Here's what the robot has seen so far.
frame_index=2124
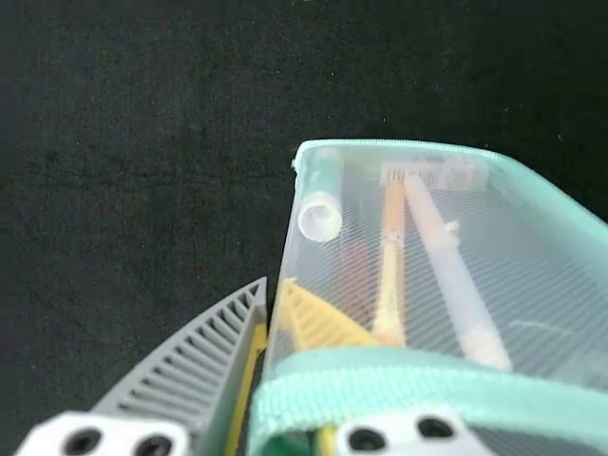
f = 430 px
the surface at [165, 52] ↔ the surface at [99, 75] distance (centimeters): 5
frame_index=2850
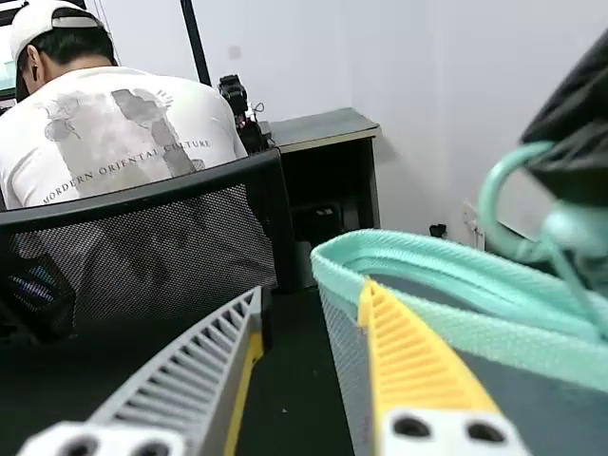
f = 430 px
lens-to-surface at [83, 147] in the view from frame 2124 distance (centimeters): 28
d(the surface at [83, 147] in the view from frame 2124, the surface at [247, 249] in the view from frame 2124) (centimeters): 13
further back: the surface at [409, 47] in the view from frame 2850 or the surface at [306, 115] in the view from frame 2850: surface at [306, 115] in the view from frame 2850
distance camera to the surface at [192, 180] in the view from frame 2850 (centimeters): 56
